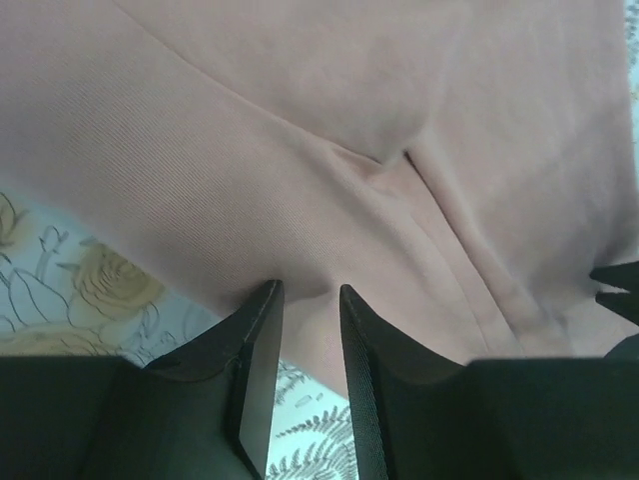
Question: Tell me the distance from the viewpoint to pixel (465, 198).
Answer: around 19 cm

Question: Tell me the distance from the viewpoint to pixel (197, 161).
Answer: around 12 cm

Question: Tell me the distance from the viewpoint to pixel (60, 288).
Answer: around 12 cm

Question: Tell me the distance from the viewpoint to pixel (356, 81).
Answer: around 14 cm

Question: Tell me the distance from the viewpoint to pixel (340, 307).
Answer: around 14 cm

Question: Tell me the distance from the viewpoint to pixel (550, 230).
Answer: around 24 cm

